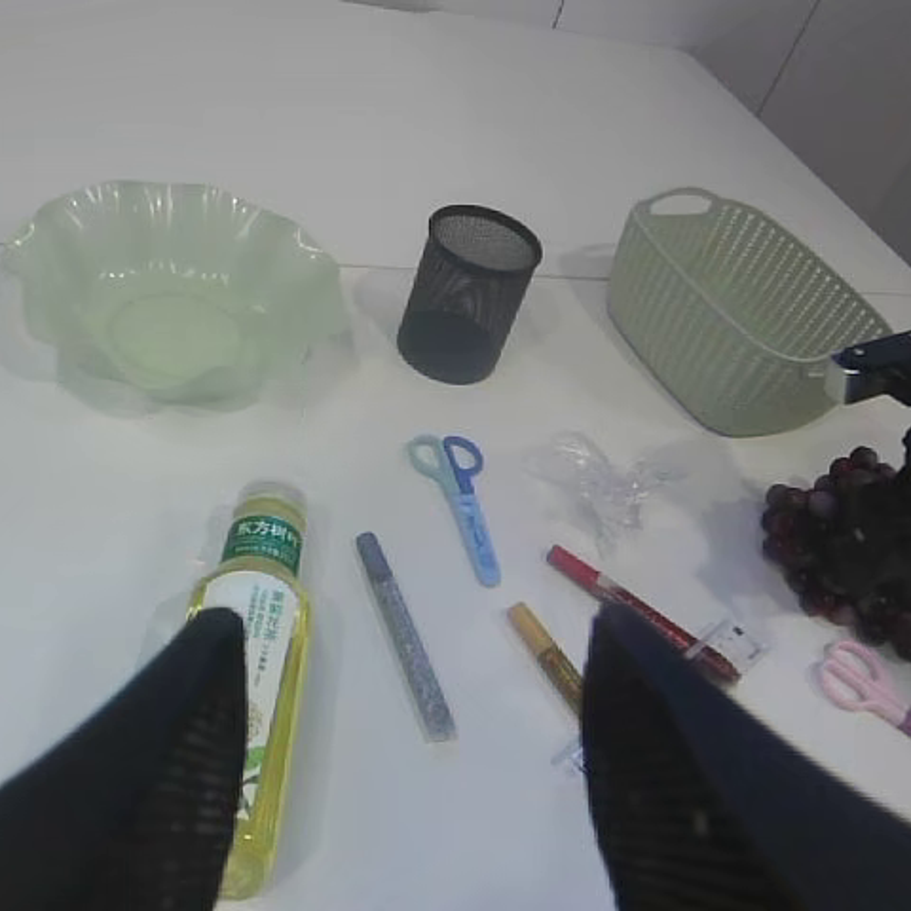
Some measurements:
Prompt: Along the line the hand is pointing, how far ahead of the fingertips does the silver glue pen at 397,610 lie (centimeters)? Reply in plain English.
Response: Along the tool axis, the silver glue pen at 397,610 sits beyond the tool tip by 34.5 centimeters.

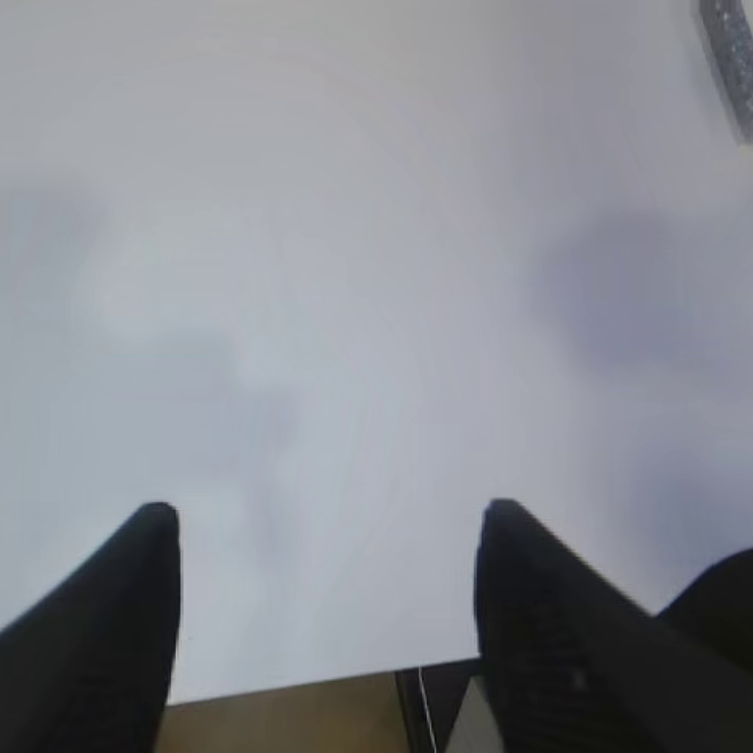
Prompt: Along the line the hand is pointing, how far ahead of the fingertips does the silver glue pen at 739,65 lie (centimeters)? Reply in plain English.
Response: Along the tool axis, the silver glue pen at 739,65 sits beyond the tool tip by 24.1 centimeters.

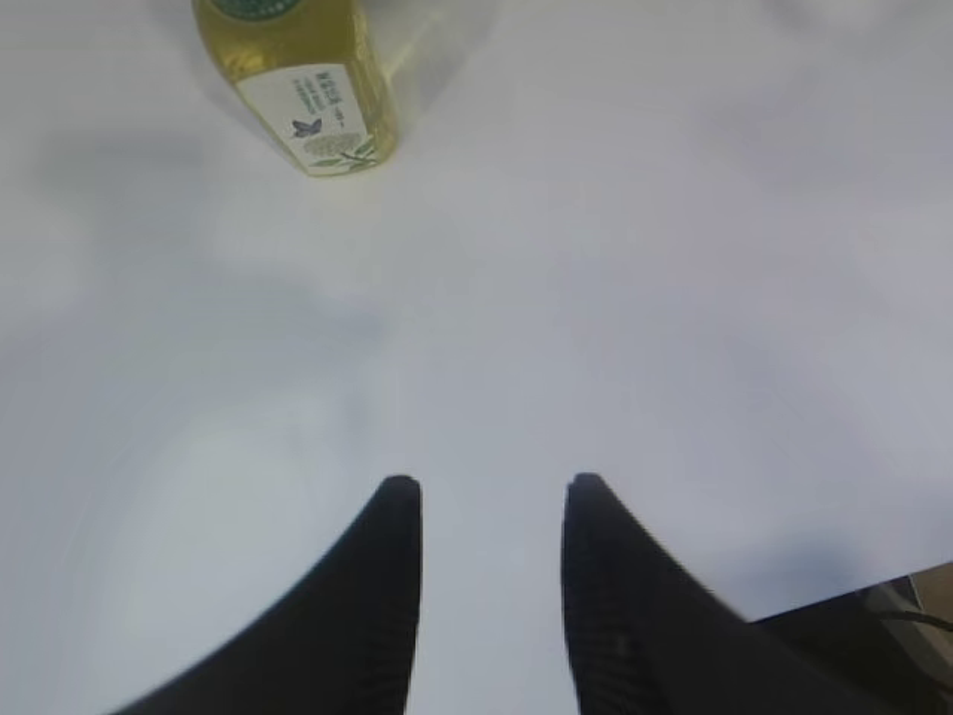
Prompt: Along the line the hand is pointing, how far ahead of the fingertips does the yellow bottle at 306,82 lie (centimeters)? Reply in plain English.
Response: Along the tool axis, the yellow bottle at 306,82 sits beyond the tool tip by 21.6 centimeters.

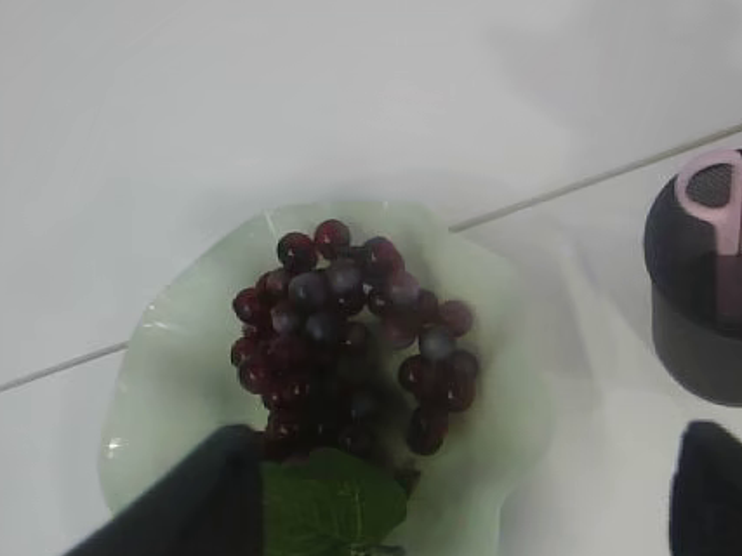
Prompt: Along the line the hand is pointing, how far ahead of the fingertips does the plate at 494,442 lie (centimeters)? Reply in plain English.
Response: Along the tool axis, the plate at 494,442 sits beyond the tool tip by 24.4 centimeters.

